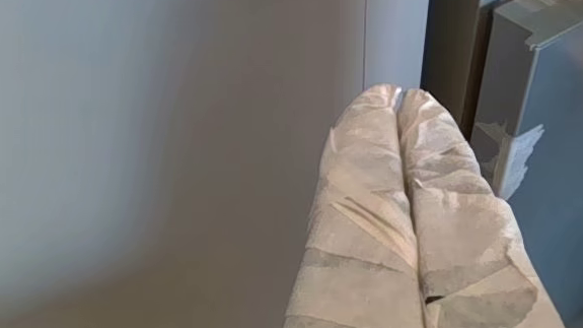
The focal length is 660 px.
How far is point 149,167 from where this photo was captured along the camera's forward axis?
45.3 centimetres

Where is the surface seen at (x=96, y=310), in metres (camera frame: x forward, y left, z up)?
(0.516, 0.148, -0.110)

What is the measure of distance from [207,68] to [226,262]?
0.21m

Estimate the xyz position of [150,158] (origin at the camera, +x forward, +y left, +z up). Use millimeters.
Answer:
(449, 94, 4)

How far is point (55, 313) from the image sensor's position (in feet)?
1.61

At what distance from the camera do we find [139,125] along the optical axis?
0.42 m

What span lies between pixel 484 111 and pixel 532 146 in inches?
2.28

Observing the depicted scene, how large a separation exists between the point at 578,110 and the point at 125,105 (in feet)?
1.39

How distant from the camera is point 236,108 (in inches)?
18.39

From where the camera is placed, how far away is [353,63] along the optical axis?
511 millimetres

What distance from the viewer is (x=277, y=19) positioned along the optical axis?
43.6cm

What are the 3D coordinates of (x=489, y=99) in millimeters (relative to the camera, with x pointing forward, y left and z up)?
(574, -174, 58)

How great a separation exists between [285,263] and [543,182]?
278mm

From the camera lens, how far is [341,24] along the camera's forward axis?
47.5 cm

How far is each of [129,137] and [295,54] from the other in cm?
12.7

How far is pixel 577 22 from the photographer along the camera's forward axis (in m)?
0.52

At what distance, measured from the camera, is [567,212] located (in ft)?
2.53

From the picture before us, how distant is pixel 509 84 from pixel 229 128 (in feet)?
0.79
